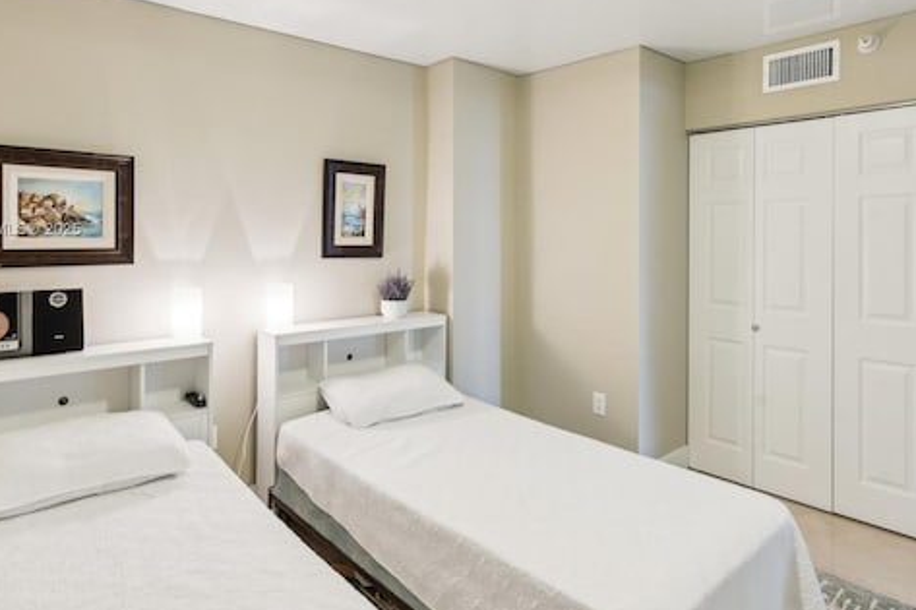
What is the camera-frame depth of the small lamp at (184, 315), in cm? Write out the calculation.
Edges: (186, 286), (187, 337)
True size parallel to the image plane: about 22.6 cm
Apparent size = sqrt((187 - 186)^2 + (337 - 286)^2) = 51 px
Focal length: about 600 px
Depth = focal length * true size / apparent size = 600 * 22.6 / 51 = 265.9 cm
